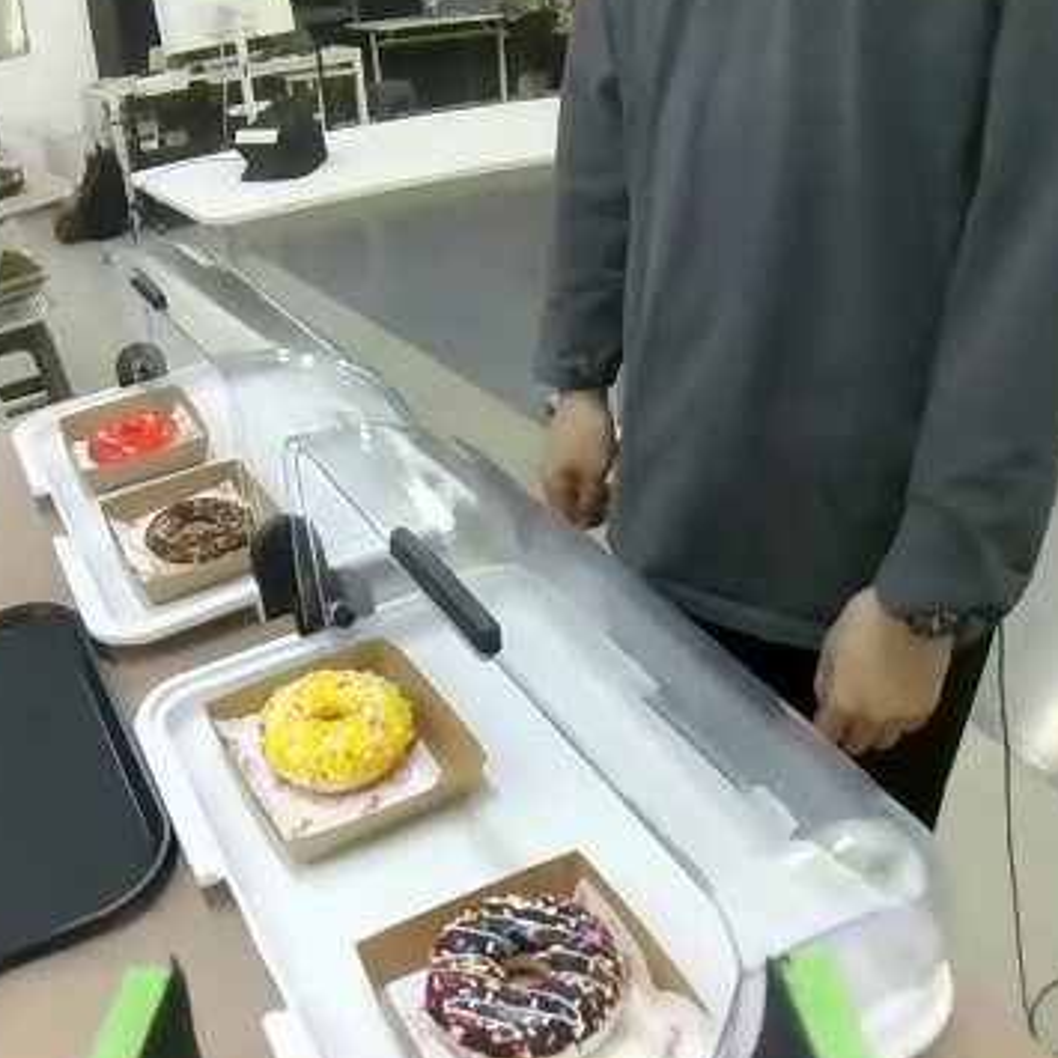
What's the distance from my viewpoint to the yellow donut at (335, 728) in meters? 0.624 m.
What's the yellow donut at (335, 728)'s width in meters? 0.089 m.
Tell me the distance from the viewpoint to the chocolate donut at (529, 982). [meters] 0.485 m.
